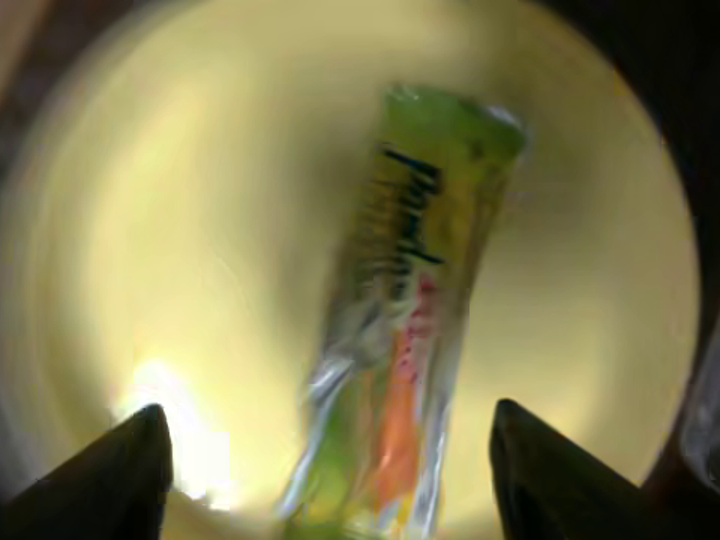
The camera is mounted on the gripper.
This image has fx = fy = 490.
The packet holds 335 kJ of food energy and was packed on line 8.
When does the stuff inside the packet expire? I can't tell from the photo.
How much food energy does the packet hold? 335 kJ
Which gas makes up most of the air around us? Nitrogen
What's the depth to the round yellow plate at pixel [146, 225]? 143 mm
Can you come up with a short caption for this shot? A slim, shiny green packet lies on a round, pale yellow plate between your dark gripper fingers.
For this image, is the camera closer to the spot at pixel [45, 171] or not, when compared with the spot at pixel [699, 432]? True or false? True
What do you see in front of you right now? I see a blurry view of a long, shiny green and yellow packet with dark lettering and an orange patch, lying on a round pale yellow plate, with the dark tips of my gripper at the bottom.
